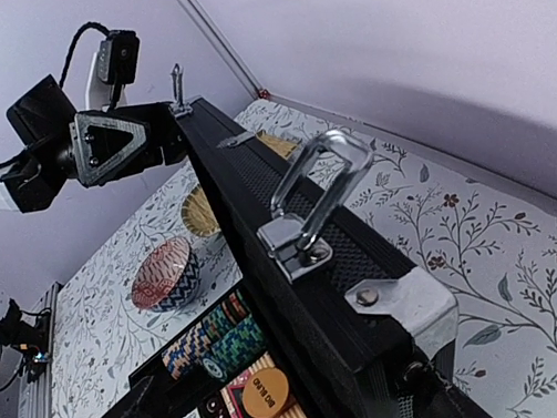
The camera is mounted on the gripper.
<question>Next: depth of the surface at <222, 27> minus depth of the surface at <485, 3>.</question>
<answer>Estimated 55.3 centimeters.</answer>
<question>The surface at <3, 267>: more than 190 centimeters from the lens or not?</question>
<answer>Nope</answer>
<question>how far apart the surface at <3, 267> and the surface at <282, 78></question>
<answer>84.7 centimeters or so.</answer>
<question>For this image, determine the depth of the surface at <346, 22>.</question>
<answer>Looks like 39.5 centimeters.</answer>
